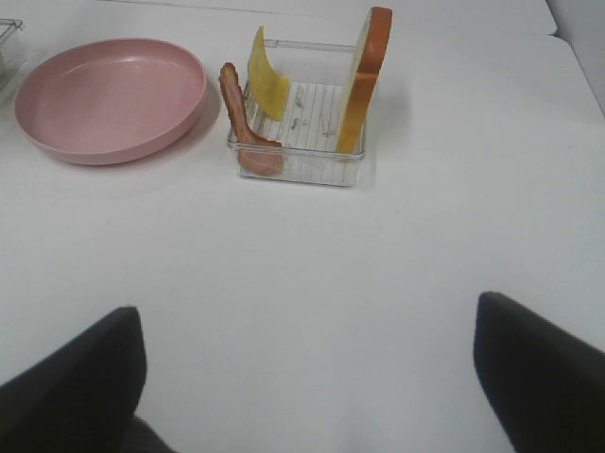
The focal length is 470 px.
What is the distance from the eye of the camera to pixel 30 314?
385 mm

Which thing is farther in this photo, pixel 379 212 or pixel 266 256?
pixel 379 212

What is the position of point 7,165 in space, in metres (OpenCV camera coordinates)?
(-0.303, -0.045, 0.489)

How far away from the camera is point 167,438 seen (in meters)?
0.328

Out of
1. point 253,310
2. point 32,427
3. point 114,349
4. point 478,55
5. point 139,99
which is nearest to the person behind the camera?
point 32,427

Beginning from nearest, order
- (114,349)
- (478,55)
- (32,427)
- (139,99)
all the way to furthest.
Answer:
(32,427)
(114,349)
(139,99)
(478,55)

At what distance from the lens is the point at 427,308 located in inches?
15.47

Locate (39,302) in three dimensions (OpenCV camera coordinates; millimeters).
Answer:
(-216, 76, 392)

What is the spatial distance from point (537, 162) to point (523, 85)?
0.138m

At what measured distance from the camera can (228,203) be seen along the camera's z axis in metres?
0.462

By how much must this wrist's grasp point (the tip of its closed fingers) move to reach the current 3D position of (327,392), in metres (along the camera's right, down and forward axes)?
(0.018, 0.103, 0.228)

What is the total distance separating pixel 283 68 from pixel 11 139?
31.3 cm

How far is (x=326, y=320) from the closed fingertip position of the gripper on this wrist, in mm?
272

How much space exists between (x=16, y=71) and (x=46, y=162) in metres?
0.183

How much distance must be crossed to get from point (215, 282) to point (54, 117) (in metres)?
0.286

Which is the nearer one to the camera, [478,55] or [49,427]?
[49,427]

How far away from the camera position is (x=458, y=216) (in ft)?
1.495

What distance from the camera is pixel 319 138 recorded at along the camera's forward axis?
0.525m

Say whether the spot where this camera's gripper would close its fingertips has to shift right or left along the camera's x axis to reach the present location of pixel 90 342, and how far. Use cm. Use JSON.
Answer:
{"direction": "left", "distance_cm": 4.3}

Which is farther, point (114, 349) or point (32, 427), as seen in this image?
point (114, 349)

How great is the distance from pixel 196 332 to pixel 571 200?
1.238 feet

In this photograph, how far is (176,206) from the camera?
46.0 cm

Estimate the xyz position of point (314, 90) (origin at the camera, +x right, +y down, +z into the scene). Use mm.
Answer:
(14, -147, 581)

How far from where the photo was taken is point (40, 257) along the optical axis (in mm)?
420

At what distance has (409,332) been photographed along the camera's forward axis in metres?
0.379

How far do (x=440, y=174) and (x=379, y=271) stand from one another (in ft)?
0.464

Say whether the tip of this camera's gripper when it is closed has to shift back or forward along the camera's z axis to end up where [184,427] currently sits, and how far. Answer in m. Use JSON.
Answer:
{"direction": "forward", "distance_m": 0.212}
